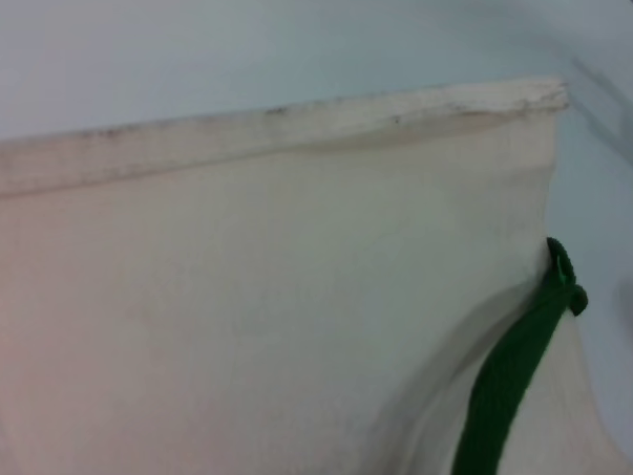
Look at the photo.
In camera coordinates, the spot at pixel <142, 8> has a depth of 11.0 inches.
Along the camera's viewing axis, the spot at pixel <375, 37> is 14.2 inches out.
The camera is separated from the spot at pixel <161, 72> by 10.4 inches.
